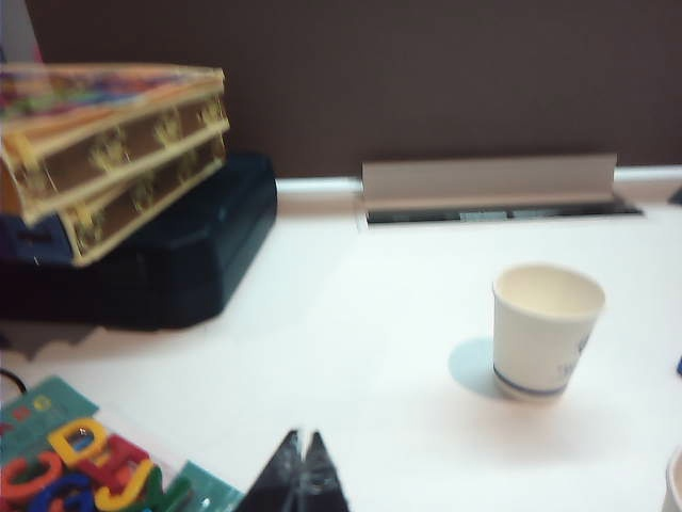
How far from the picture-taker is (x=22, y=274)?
1.378ft

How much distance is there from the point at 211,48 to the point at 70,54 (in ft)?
0.591

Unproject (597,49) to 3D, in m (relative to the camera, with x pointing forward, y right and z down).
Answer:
(0.655, 0.333, -0.280)

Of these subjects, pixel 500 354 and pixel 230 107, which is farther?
pixel 230 107

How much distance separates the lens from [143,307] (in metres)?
0.423

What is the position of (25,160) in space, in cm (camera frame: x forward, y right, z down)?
(30.5, -20.4, -6.1)

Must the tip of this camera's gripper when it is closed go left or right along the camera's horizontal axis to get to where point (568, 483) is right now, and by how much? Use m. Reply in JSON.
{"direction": "right", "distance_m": 0.142}

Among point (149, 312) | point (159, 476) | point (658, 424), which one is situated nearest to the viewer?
point (159, 476)

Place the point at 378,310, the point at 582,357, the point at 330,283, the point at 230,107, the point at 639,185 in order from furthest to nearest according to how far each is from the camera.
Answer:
the point at 639,185
the point at 230,107
the point at 330,283
the point at 378,310
the point at 582,357

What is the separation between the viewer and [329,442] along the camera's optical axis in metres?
0.325

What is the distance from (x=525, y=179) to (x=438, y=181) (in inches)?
5.00

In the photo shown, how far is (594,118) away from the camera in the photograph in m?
0.704

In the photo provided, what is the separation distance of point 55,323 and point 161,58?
370 mm

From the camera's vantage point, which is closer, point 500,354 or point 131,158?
point 500,354

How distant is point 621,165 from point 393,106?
14.49 inches

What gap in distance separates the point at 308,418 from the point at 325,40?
490 millimetres

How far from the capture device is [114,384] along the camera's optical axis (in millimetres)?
378

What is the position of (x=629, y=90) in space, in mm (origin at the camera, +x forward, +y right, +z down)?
(686, 394, -236)

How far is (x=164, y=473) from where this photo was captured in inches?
10.59

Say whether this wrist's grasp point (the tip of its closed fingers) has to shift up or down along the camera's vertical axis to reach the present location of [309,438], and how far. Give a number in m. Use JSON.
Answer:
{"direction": "down", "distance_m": 0.085}

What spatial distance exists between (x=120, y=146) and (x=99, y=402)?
0.648 feet

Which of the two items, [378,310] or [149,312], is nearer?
[149,312]

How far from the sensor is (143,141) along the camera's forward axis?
1.350 ft

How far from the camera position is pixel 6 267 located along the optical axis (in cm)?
41.9

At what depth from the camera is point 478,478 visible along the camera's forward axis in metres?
0.300

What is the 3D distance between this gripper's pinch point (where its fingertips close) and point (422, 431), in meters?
0.257

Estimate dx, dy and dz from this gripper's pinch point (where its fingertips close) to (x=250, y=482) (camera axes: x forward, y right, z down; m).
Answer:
(0.204, -0.052, 0.101)
